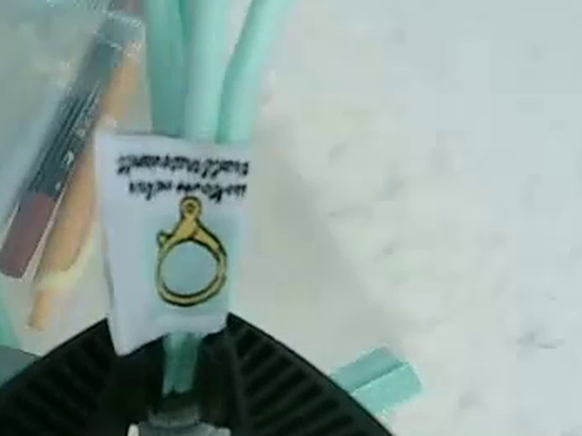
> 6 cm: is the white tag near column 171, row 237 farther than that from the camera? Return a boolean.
true
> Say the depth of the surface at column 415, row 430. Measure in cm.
32.4 cm
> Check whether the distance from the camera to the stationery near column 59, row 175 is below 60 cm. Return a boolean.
true
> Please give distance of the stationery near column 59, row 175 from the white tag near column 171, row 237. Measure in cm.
18.9 cm
